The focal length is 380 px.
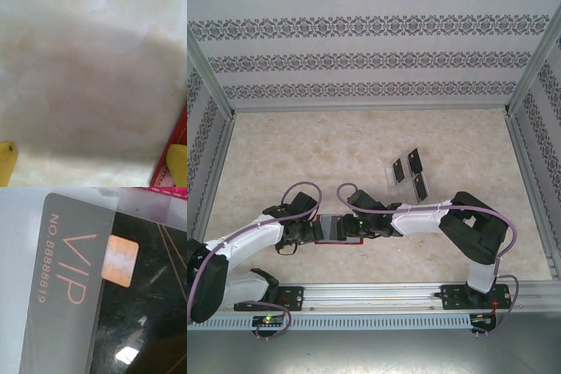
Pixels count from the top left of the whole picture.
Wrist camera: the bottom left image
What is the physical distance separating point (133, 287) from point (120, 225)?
0.051 feet

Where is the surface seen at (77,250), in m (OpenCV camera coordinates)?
(-0.004, -0.008, 0.103)

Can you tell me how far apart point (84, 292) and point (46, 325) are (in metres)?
0.02

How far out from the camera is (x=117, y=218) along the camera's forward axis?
0.309ft

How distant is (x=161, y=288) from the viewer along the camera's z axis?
88 millimetres

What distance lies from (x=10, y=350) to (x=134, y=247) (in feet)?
0.19

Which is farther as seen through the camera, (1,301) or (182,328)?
(1,301)

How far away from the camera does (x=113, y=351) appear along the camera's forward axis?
9.8 cm

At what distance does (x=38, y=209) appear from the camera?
0.365ft

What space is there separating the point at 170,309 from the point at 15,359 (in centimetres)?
6.0

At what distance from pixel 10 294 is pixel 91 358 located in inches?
1.44

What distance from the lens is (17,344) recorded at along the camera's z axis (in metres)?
0.12

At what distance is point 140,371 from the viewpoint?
0.305 feet

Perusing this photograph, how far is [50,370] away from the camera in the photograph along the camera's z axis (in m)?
0.11

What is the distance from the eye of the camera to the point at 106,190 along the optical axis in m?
0.10

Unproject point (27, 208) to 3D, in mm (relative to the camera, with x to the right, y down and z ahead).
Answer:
(-19, -21, 114)

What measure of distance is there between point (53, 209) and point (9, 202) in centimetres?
1.9

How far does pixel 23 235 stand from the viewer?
11.6cm

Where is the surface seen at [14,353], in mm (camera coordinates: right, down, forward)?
(-25, 23, 124)
